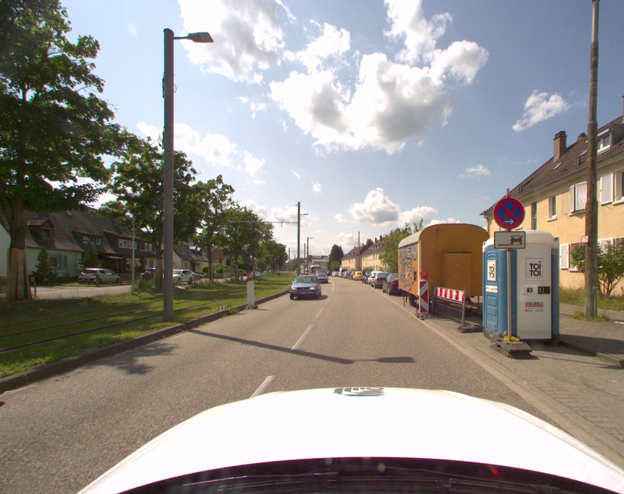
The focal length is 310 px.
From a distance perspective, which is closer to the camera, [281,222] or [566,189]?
[566,189]

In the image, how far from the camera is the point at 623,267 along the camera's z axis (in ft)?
33.3

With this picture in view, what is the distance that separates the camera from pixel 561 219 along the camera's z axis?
15.2 m

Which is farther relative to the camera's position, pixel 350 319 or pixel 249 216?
pixel 249 216

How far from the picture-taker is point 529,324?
17.8 feet

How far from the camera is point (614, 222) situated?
1185 cm

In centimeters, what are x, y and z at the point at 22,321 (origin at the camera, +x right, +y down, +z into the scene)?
(-910, 238, 1103)

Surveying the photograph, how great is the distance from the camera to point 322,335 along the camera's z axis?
7.27 metres

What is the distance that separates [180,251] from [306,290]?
47861mm

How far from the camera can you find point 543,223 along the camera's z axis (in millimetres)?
16825

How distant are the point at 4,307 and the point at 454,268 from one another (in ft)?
55.4

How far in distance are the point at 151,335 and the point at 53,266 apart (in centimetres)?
3396

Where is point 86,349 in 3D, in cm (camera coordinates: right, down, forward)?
(-416, 193, 628)

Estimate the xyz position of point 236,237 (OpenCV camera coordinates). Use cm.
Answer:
(-1004, -121, 4465)

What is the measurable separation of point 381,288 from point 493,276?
19295 millimetres

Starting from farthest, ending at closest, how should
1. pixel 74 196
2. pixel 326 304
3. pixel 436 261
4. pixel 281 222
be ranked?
pixel 281 222, pixel 74 196, pixel 326 304, pixel 436 261

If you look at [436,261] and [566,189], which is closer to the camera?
[436,261]

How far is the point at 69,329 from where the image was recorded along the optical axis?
9.20 metres

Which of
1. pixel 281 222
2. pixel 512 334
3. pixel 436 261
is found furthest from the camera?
pixel 281 222

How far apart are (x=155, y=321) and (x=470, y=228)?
10471 mm

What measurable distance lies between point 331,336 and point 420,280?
13.8ft

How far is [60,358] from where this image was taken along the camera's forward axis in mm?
5675

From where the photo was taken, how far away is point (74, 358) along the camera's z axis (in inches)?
223
